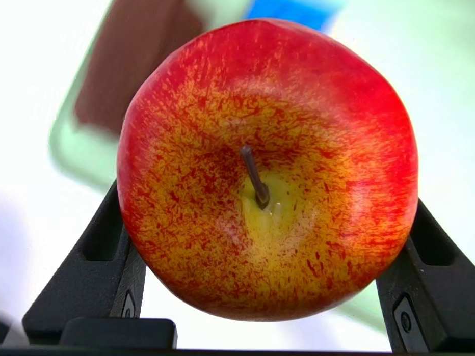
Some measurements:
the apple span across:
68 millimetres
